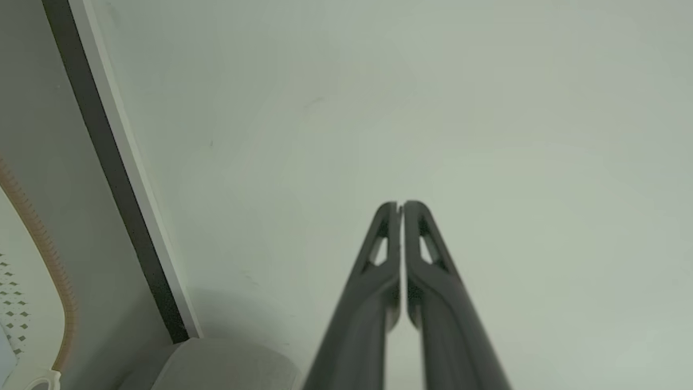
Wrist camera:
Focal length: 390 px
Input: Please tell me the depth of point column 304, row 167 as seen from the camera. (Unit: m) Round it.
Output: 0.66 m
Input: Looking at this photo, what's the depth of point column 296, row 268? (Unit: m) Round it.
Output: 0.78 m
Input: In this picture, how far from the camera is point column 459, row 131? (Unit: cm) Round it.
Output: 59 cm
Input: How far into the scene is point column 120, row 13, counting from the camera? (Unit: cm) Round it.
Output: 57 cm
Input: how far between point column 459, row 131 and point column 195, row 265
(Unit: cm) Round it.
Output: 57 cm
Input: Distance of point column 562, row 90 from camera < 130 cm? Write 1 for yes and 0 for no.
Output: 1
